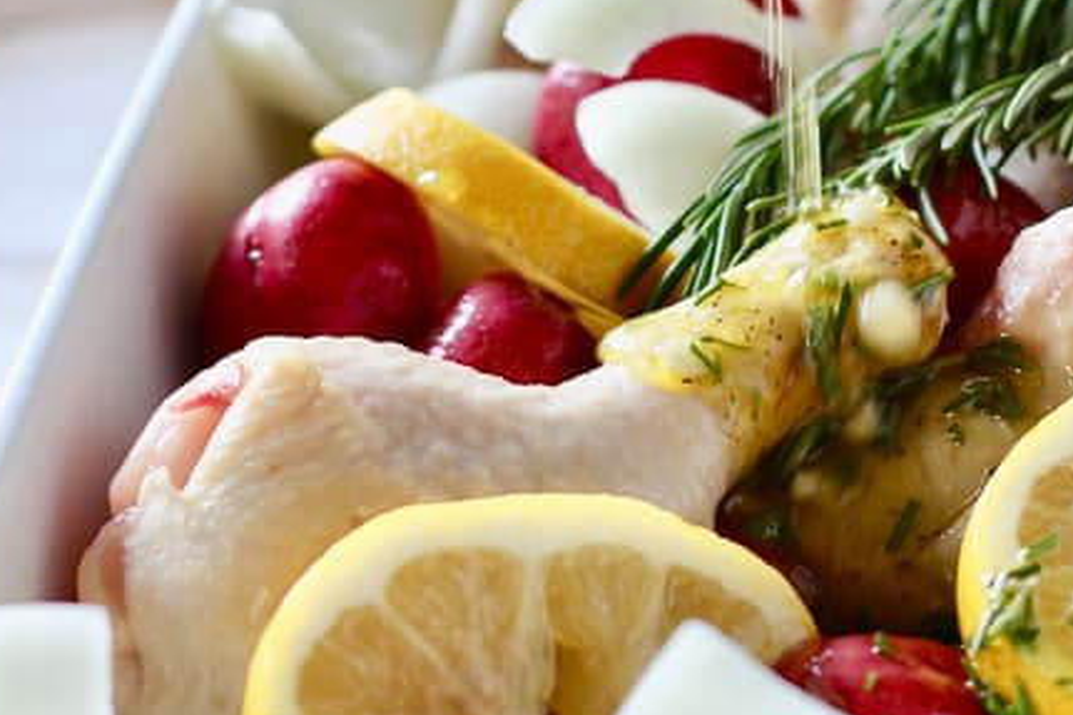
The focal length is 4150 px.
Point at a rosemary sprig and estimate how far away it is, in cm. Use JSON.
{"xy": [977, 28], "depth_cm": 62.5}
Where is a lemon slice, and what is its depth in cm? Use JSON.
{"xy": [501, 616], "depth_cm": 50.9}
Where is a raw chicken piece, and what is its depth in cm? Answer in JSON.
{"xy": [454, 442], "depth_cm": 53.7}
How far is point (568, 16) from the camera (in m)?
0.646
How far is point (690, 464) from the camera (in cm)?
54.3
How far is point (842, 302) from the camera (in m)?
0.555
